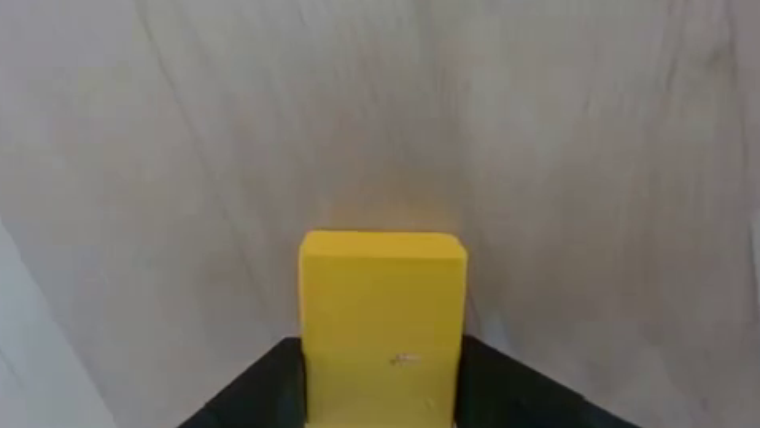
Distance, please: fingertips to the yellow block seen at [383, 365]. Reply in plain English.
The separation between the fingertips and the yellow block seen at [383, 365] measures 1.4 cm.

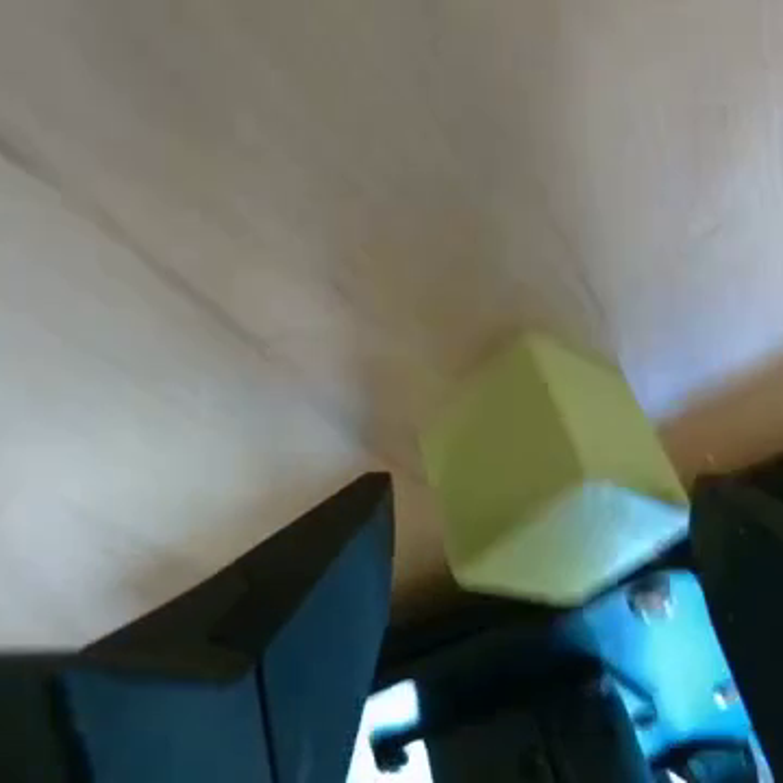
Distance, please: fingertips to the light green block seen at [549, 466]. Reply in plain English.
The separation between the fingertips and the light green block seen at [549, 466] measures 1.1 cm.

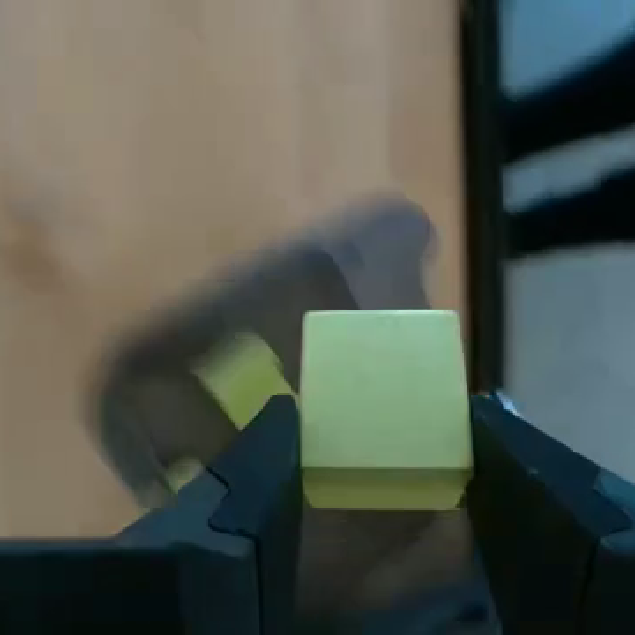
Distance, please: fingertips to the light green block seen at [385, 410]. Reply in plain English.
The separation between the fingertips and the light green block seen at [385, 410] measures 1.3 cm.

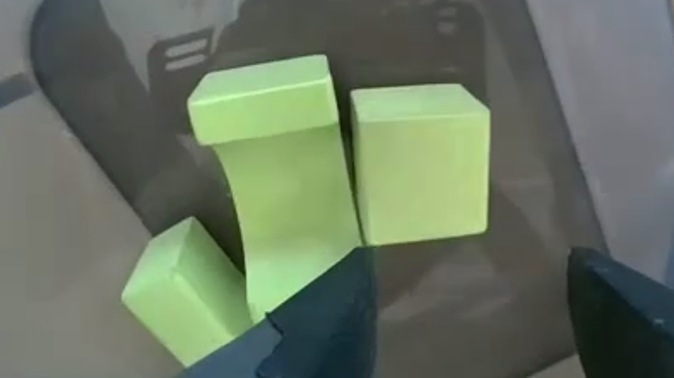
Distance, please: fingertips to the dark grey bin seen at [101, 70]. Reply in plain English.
The separation between the fingertips and the dark grey bin seen at [101, 70] measures 10.2 cm.

